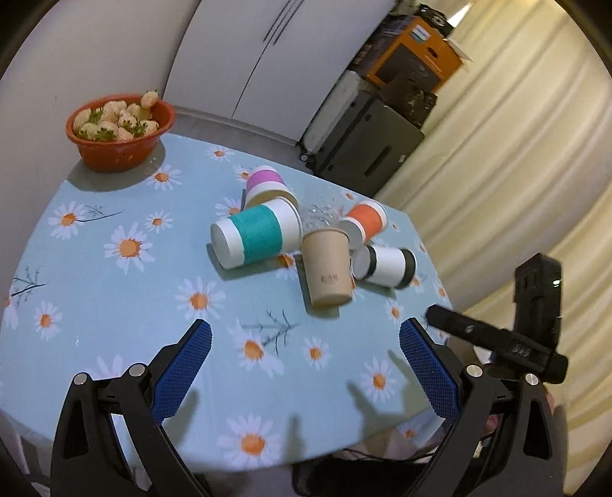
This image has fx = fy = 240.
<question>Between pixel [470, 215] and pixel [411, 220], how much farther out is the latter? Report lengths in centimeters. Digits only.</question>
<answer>29.7</answer>
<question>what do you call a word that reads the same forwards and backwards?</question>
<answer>a palindrome</answer>
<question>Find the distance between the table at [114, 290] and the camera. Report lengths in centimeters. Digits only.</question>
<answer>17.8</answer>
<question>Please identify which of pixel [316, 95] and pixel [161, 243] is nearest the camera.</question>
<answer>pixel [161, 243]</answer>
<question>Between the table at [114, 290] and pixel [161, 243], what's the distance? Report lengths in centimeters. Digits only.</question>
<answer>8.2</answer>
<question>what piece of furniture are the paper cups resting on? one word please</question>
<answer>table</answer>
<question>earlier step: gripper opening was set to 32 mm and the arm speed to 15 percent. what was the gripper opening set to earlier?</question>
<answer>the gripper opening was set to 32 mm.</answer>
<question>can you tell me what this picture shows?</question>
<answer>a robot gripper is facing a table with a light blue daisy-print cover, with several paper cups and a bowl of pale strawberry-like items on it.</answer>
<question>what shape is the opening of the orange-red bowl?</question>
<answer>round</answer>
